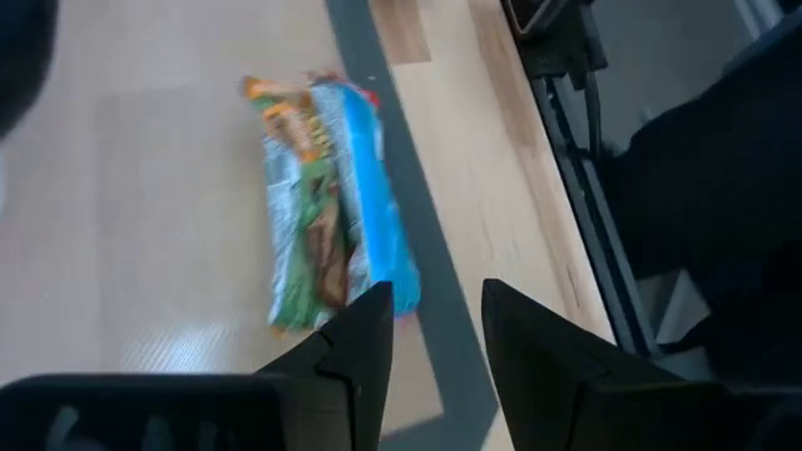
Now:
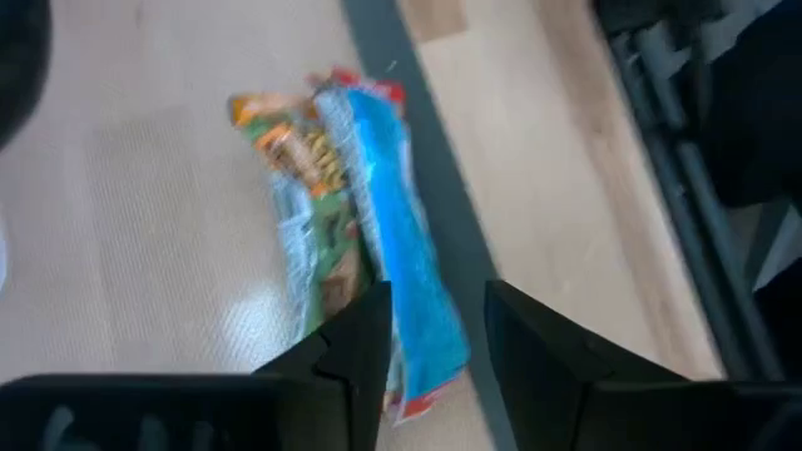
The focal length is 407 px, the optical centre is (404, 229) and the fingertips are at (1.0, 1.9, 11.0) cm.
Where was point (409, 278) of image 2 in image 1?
[380, 222]
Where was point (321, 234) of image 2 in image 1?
[306, 193]
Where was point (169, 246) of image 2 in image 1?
[169, 198]
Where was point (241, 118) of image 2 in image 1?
[251, 92]
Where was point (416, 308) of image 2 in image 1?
[384, 246]
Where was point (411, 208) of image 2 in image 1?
[383, 176]
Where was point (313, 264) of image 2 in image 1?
[297, 218]
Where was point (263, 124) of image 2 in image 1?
[269, 100]
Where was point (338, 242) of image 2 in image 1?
[322, 198]
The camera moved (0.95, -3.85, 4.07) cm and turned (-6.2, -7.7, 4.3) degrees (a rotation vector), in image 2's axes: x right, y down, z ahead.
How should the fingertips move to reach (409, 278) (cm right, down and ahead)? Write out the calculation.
In image 1: (380, 222)
Lens distortion: small
Without the rotation = (380, 222) rotated by (6.2, 7.7, -4.3) degrees = (433, 177)
Disparity in y = 177 - 278 = -101 px
Pixels from centre = 177 - 229 = -52 px
Depth = (focal length * move down - pixels from centre * move ahead) / disparity = (407 * (-3.85) - (-52) * 4.07) / (-101) = (-1566.95 - (-211.64)) / (-101) = -1355.31 / (-101) = 13.4 cm
Right of the camera = (x - centre x) * depth / focal length = (409 - 404) * 13.4 / 407 = 0.2 cm
Down from the camera = (y - centre y) * depth / focal length = (278 - 229) * 13.4 / 407 = 1.6 cm
From the fingertips = (right, down, depth) - fingertips = (0.2, 1.6, 13.4) - (1.0, 1.9, 11.0) = (-0.8, -0.3, 2.4) cm
Between the fingers? no
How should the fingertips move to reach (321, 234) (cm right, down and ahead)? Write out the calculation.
In image 1: (306, 193)
Lens distortion: small
Without the rotation = (306, 193) rotated by (6.2, 7.7, -4.3) degrees = (357, 155)
Disparity in y = 155 - 234 = -79 px
Pixels from centre = 155 - 229 = -74 px
Depth = (focal length * move down - pixels from centre * move ahead) / disparity = (407 * (-3.85) - (-74) * 4.07) / (-79) = (-1566.95 - (-301.18)) / (-79) = -1265.77 / (-79) = 16.0 cm
Right of the camera = (x - centre x) * depth / focal length = (321 - 404) * 16.0 / 407 = -3.3 cm
Down from the camera = (y - centre y) * depth / focal length = (234 - 229) * 16.0 / 407 = 0.2 cm
From the fingertips = (right, down, depth) - fingertips = (-3.3, 0.2, 16.0) - (1.0, 1.9, 11.0) = (-4.3, -1.7, 5.0) cm
Between the fingers? no
